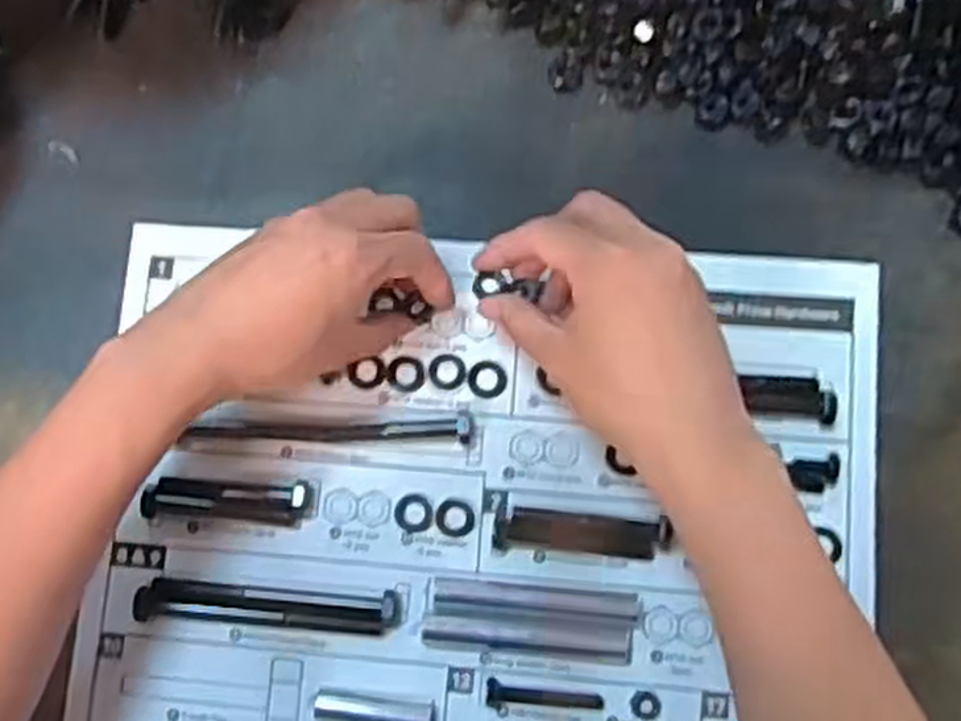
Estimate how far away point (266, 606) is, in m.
0.474
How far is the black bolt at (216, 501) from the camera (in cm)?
49.3
